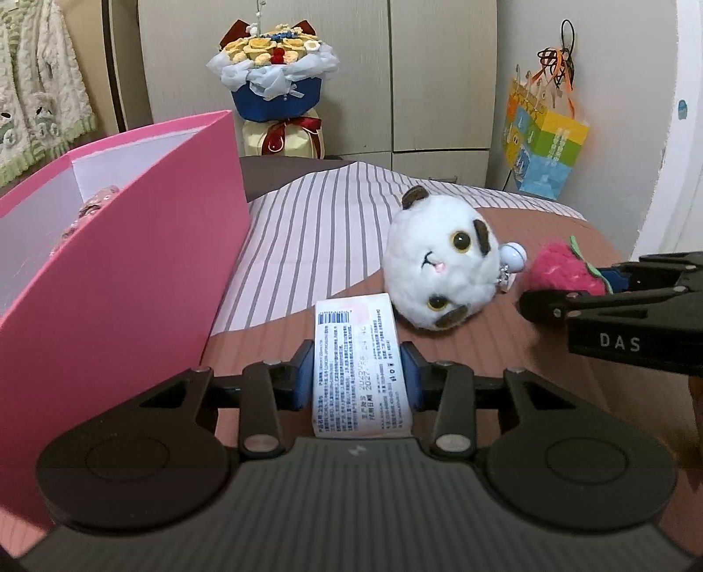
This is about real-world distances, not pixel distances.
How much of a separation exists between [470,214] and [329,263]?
115mm

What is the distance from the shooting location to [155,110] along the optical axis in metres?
0.723

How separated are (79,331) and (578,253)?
0.249 m

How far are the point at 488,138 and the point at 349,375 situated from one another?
103.6 centimetres

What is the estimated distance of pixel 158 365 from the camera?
0.405ft

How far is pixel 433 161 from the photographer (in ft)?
3.188

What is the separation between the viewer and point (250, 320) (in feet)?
0.646

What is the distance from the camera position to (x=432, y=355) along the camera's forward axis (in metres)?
0.174

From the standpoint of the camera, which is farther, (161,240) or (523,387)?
(161,240)

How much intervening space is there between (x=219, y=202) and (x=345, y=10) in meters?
0.783

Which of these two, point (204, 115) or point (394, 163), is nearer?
point (204, 115)

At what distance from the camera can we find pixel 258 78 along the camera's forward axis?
519mm

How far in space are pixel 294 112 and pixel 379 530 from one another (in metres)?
0.698

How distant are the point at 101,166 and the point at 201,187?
177mm

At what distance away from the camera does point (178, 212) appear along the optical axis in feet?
0.490

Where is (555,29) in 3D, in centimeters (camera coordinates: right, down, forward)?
(48.4, -58.2, 51.2)

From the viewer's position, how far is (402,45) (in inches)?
29.20

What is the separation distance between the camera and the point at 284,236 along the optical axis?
271 millimetres

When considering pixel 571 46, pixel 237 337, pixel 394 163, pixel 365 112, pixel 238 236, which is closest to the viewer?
pixel 237 337

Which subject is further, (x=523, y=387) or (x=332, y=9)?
(x=332, y=9)

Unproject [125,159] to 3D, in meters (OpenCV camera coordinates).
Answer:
(-0.215, -0.105, 0.240)

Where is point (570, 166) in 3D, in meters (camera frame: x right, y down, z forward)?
(0.447, -0.218, 0.549)

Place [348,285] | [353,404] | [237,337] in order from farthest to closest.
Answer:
[348,285]
[237,337]
[353,404]
